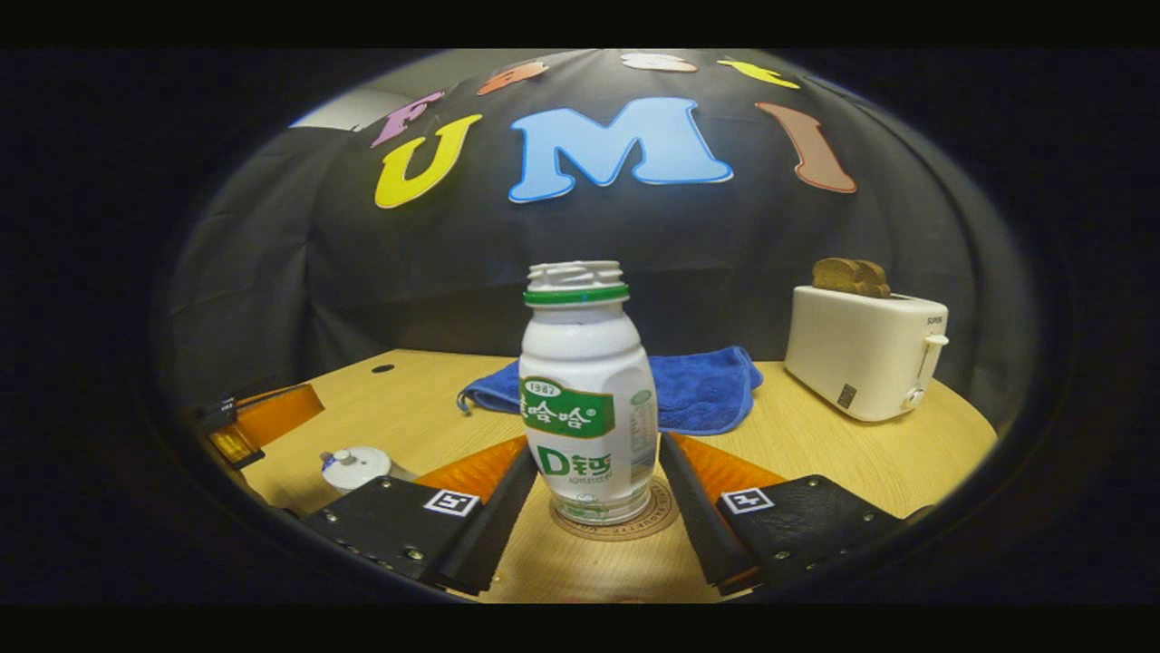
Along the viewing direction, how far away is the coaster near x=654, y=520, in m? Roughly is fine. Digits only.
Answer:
0.14
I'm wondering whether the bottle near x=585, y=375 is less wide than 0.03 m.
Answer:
No
